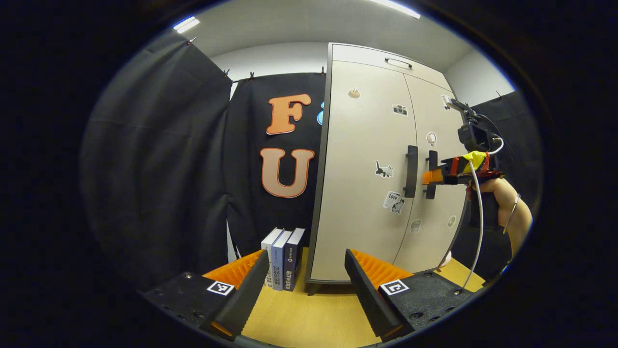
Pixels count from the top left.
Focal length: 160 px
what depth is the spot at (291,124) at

90.6 centimeters

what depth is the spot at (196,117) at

63.6 centimeters

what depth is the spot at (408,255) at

35.2 centimeters

